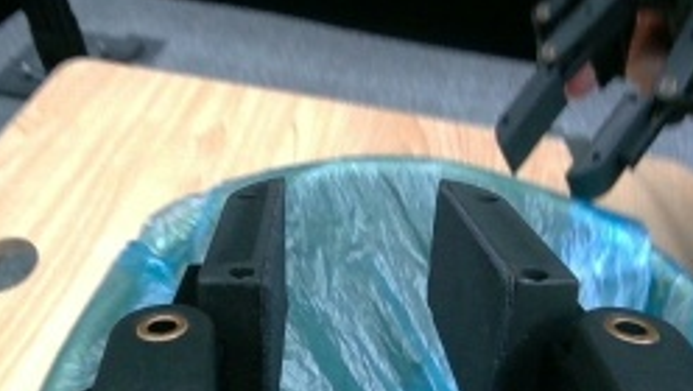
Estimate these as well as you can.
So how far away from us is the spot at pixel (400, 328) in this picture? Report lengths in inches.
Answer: 8.3 inches
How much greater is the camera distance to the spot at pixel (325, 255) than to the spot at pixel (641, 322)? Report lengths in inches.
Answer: 5.7 inches
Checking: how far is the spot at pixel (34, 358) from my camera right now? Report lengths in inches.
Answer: 14.9 inches
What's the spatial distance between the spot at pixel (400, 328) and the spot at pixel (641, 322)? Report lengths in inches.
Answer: 5.7 inches
